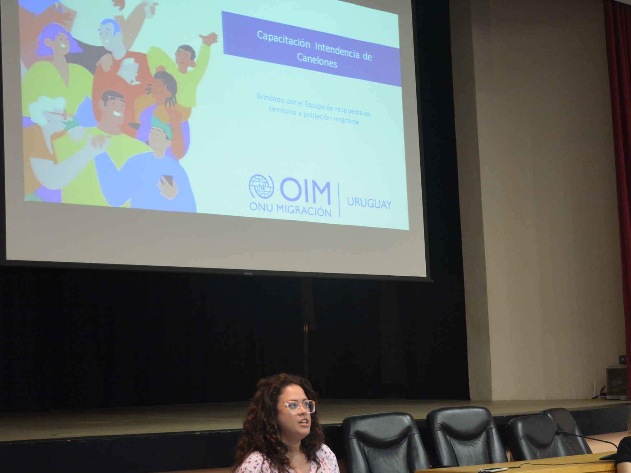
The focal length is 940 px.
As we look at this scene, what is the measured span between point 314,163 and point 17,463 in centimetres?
263

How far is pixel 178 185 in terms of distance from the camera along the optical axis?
5252 millimetres

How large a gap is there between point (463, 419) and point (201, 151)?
207cm

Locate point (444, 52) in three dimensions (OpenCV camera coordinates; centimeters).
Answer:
(114, -162, 835)

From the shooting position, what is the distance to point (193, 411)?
6684mm

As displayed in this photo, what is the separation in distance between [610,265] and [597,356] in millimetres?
811

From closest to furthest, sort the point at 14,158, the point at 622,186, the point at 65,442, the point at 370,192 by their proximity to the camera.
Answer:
the point at 65,442 < the point at 14,158 < the point at 370,192 < the point at 622,186

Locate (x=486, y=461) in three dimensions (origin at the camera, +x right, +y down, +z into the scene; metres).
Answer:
(0.91, 1.20, 4.93)

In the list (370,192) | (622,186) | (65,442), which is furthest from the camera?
(622,186)

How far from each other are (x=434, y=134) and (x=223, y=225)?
3.44m

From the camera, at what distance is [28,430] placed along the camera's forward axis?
15.6 ft

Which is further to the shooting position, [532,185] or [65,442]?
[532,185]

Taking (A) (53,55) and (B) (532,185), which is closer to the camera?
(A) (53,55)

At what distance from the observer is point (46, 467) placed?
387 centimetres

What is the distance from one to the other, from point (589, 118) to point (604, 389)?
7.93ft

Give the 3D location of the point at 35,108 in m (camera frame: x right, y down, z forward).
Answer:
(-1.41, -0.64, 4.90)

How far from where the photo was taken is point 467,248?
806 centimetres

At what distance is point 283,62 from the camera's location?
5773 millimetres

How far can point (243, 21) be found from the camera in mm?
5678

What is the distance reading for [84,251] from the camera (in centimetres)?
490

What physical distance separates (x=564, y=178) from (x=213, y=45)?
3947mm

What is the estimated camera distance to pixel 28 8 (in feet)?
16.4
